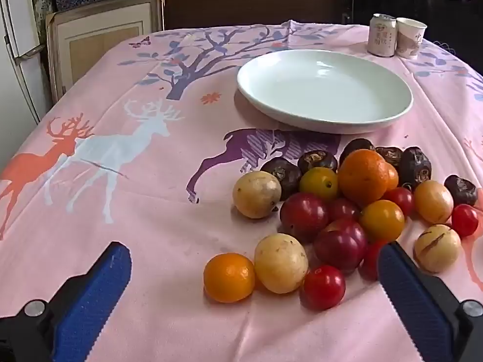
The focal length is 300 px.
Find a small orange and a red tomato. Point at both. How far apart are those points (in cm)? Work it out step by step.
Small orange: pixel (362, 176), depth ~ 23.2 cm
Red tomato: pixel (324, 284), depth ~ 18.4 cm
Difference across the image ~ 8.1 cm
Depth difference = 23.2 - 18.4 = 4.8 cm
Total distance = sqrt(difference across the image**2 + depth difference**2) = sqrt(8.1**2 + 4.8**2) = 9.4 cm
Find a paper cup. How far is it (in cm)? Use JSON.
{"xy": [411, 30], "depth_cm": 55.0}
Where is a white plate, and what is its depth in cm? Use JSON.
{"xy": [313, 89], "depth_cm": 45.0}
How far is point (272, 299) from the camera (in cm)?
20.1
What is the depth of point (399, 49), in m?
0.60
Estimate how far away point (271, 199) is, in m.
0.25
